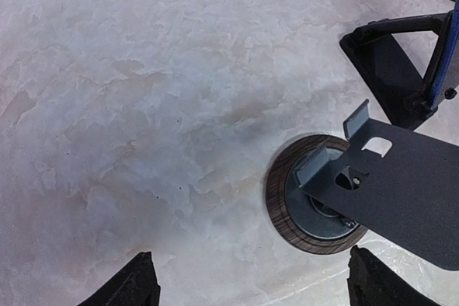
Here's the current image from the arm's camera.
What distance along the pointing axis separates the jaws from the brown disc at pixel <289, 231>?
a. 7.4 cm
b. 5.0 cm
a
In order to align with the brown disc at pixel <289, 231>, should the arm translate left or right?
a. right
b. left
a
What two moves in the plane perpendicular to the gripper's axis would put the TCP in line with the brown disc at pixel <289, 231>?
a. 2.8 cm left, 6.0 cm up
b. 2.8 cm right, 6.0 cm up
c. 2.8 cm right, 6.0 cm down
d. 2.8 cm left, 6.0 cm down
c
